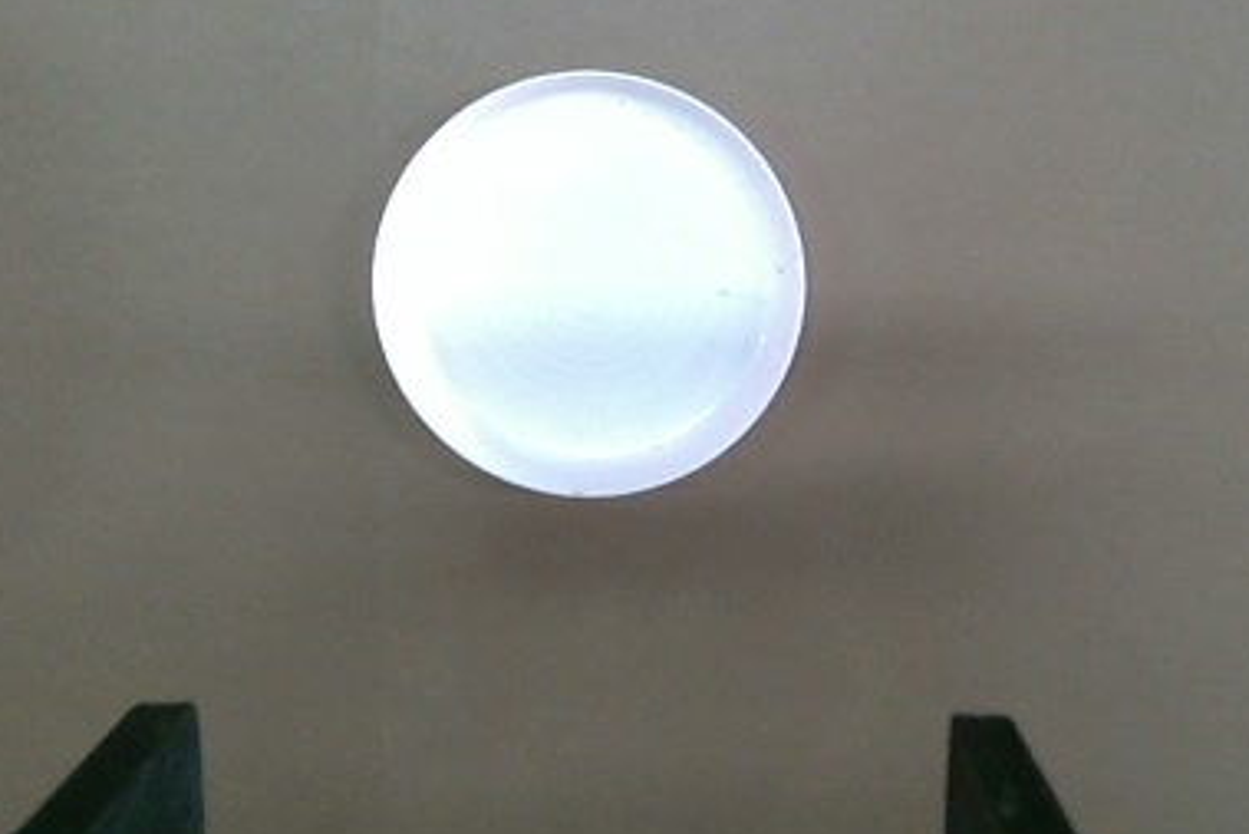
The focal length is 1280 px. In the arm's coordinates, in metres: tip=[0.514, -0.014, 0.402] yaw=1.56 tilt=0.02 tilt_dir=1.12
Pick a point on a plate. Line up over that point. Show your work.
Plate: at (584, 271)
Going straight down, the gripper lands at: (620, 300)
Error right in the image ~ -0.016 m
Error up in the image ~ 0.013 m
Image right, in the arm's axes = (cos(yaw), sin(yaw)) = (cos(1.56), sin(1.56)) = (0.011, 1.000)
Image up, in the arm's axes = (-sin(yaw), cos(yaw)) = (-1.000, 0.011)
Move = error right * image right + error up * image up = -0.016 * (0.011, 1.000) + 0.013 * (-1.000, 0.011) = (-0.013, -0.016) m
Goal = tip + move = (0.514, -0.014) + (-0.013, -0.016) = (0.501, -0.030) m
Length of the move = sqrt((-0.013)**2 + (-0.016)**2) = 0.021 m
Already lined up (within 0.02 m)? 0.021 >= 0.02, so no
